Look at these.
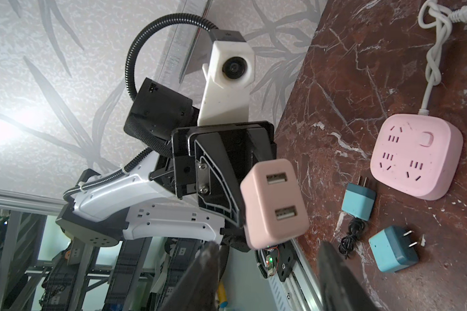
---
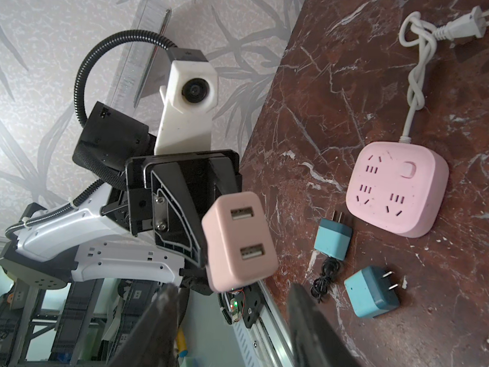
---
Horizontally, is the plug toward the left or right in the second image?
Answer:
right
